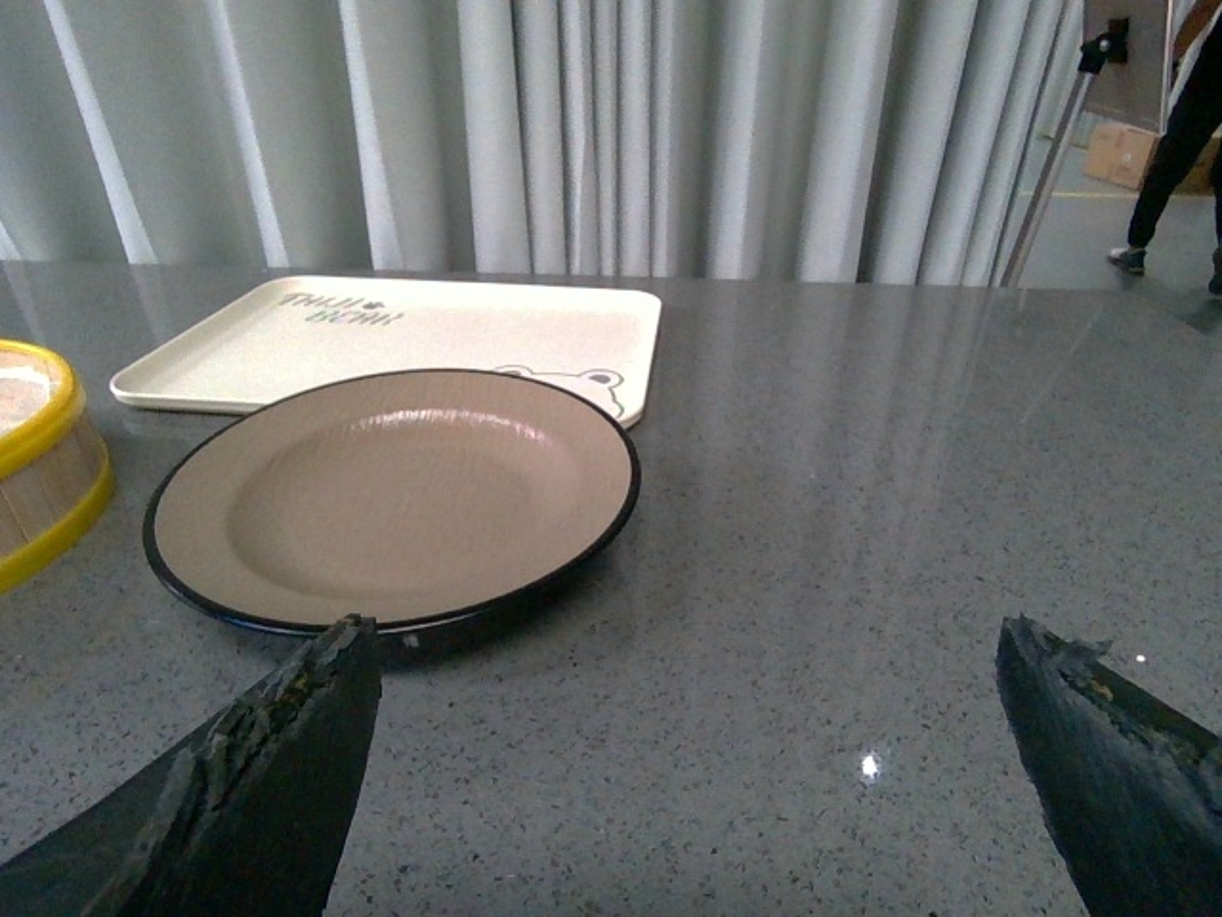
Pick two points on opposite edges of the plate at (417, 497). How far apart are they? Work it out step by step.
Real size ≈ 21.6 cm
Edge pixels: (144, 538), (639, 467)
Size in the image = √((639 - 144)² + (538 - 467)²) = 500 px
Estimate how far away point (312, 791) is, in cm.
8.1
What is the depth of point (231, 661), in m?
0.321
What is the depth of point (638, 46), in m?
0.665
